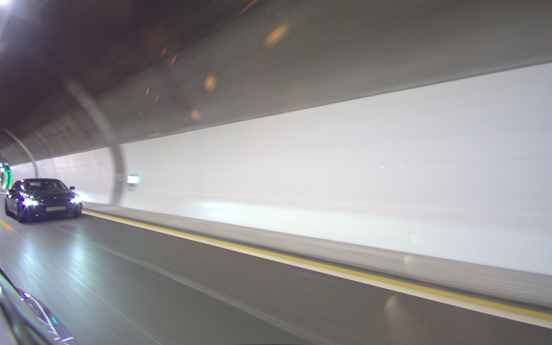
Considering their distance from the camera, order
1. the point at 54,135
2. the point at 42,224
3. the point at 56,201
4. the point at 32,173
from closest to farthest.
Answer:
the point at 42,224
the point at 56,201
the point at 54,135
the point at 32,173

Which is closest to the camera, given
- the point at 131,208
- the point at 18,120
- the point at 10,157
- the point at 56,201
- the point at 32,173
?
the point at 56,201

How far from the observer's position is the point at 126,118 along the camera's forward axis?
12.5 m

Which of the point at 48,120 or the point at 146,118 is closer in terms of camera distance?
the point at 146,118

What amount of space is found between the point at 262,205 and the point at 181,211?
3.98 m

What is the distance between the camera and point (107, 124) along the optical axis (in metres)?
13.8

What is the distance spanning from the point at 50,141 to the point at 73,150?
3944mm

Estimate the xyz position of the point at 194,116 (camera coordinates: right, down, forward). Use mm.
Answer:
(-2584, -1773, 9593)

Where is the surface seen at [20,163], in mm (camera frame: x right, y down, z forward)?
(-27992, -870, 31975)

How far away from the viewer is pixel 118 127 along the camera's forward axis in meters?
13.3

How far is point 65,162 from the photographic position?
20.9 metres

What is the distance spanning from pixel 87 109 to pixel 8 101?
9219 mm

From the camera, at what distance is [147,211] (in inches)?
481

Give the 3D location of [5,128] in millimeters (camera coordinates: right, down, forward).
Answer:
(-23392, -3673, 25188)

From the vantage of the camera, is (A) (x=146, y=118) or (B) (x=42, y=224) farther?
(A) (x=146, y=118)

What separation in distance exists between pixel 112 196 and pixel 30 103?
337 inches

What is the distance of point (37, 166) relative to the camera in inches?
1070

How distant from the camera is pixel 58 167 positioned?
2244cm

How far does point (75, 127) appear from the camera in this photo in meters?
16.4

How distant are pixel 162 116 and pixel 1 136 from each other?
28.6 meters

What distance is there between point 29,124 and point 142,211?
51.2 feet

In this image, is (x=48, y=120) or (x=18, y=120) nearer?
(x=48, y=120)

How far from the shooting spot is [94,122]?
14.6 m
